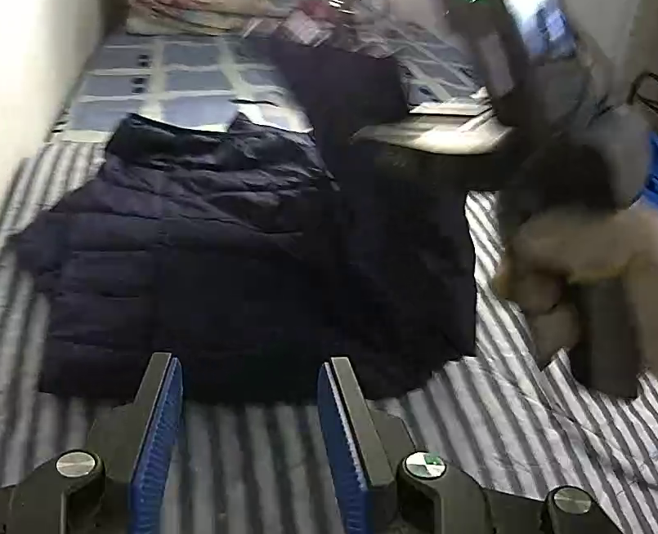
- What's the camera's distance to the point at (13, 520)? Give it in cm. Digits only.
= 6
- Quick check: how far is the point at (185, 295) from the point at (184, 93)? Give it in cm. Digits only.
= 55
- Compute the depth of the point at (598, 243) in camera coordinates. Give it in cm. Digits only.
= 19
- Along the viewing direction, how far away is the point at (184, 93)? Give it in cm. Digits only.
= 79
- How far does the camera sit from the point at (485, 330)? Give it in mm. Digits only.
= 447
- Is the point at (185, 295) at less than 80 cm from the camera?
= yes
